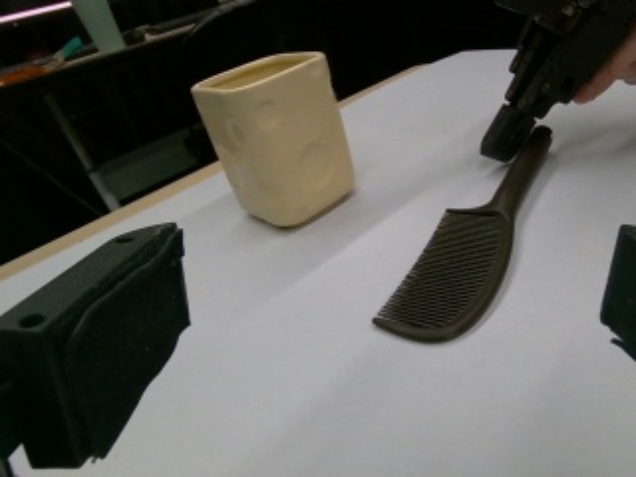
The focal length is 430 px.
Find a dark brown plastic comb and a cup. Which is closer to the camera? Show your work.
Dark brown plastic comb: pixel (436, 307), depth ≈ 22.6 cm
Cup: pixel (265, 104), depth ≈ 27.6 cm
Compare the depths: 22.6 < 27.6
Answer: dark brown plastic comb
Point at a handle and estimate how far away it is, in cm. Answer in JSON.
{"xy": [529, 161], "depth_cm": 31.7}
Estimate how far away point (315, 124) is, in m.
0.30
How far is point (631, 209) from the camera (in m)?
0.27
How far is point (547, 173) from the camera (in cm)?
32.4
